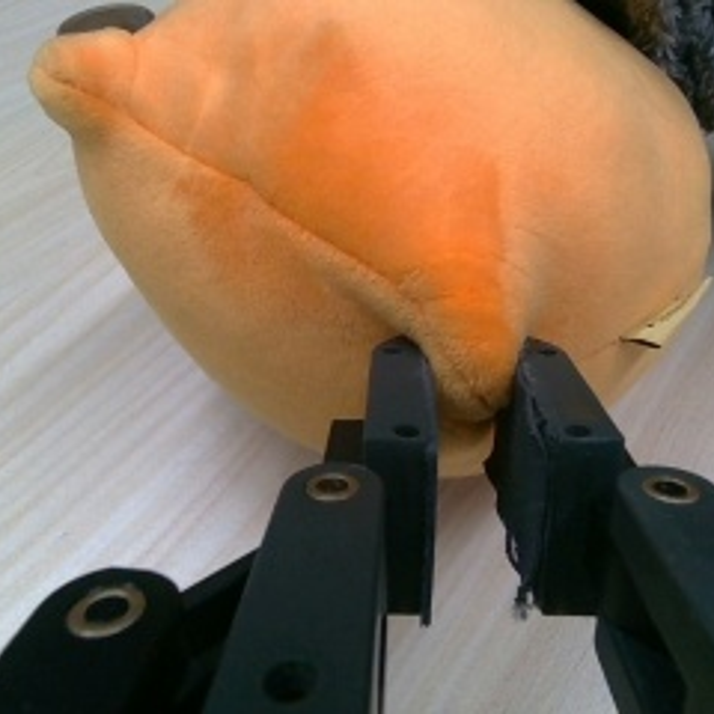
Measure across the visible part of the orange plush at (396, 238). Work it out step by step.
Actual size: about 12.4 cm
Edges: (105, 238), (706, 238)
Size in the image = 706 - 105 = 601 px
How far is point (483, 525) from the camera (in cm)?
16.3
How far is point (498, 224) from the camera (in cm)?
10.5
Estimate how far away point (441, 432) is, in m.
0.101
